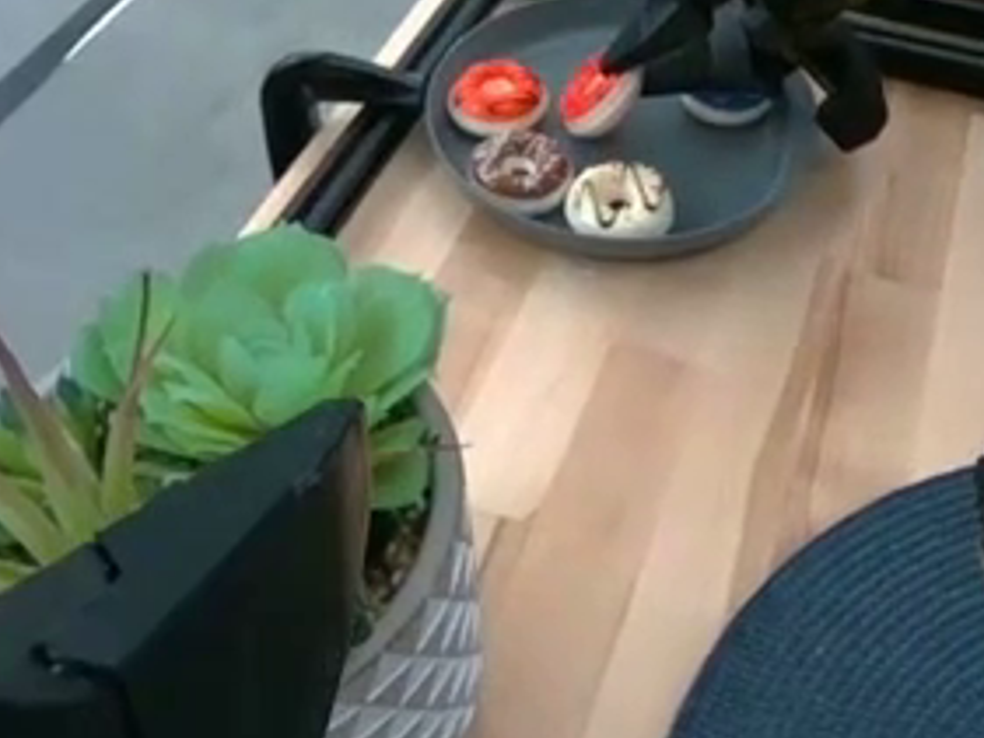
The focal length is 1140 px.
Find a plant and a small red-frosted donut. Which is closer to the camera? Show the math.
Plant: pixel (288, 330), depth ≈ 29.7 cm
Small red-frosted donut: pixel (499, 96), depth ≈ 57.5 cm
Depths: 29.7 < 57.5
Answer: plant
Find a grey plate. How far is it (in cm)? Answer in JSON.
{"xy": [733, 166], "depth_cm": 56.1}
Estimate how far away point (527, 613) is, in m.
0.405
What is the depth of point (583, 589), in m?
0.412
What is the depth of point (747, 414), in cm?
46.8
